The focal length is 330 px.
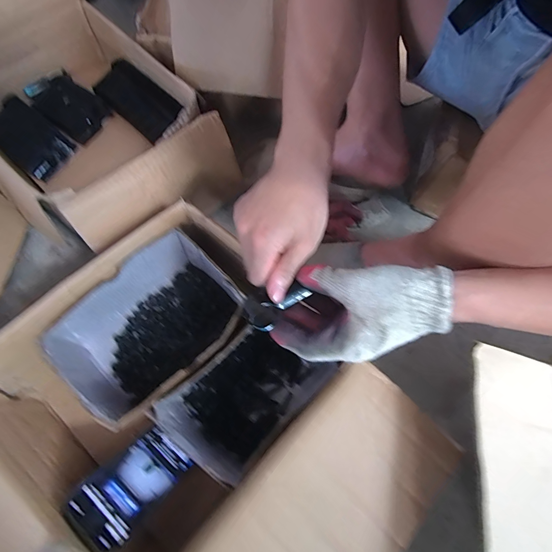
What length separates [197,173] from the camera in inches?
19.43

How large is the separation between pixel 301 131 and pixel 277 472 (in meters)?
0.32

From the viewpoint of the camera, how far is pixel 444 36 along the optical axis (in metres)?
0.43

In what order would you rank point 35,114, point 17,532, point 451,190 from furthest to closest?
1. point 35,114
2. point 451,190
3. point 17,532

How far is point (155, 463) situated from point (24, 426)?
0.514ft

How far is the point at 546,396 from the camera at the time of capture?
13.06 inches

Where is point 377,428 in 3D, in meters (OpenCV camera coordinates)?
(0.099, 0.150, 0.319)

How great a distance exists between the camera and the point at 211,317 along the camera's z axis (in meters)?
0.46

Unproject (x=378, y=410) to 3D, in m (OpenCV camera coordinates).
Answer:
(0.102, 0.134, 0.322)

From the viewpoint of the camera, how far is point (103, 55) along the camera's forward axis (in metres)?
0.65

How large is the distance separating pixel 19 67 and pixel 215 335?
23.35 inches

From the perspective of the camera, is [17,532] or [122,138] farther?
[122,138]

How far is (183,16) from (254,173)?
24.2 centimetres

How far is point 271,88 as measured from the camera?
537mm

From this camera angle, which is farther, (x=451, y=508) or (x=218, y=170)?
(x=218, y=170)

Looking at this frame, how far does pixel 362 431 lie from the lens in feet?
1.04

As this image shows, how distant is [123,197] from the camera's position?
0.45 meters

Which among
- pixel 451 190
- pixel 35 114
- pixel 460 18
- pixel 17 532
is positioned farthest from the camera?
pixel 35 114

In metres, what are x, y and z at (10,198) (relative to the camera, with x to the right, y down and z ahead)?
(-0.422, -0.124, 0.518)

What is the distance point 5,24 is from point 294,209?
620mm

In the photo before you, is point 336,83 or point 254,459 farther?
point 254,459

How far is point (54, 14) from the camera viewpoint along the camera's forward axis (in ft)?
1.85

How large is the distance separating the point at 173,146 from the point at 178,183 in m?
0.05
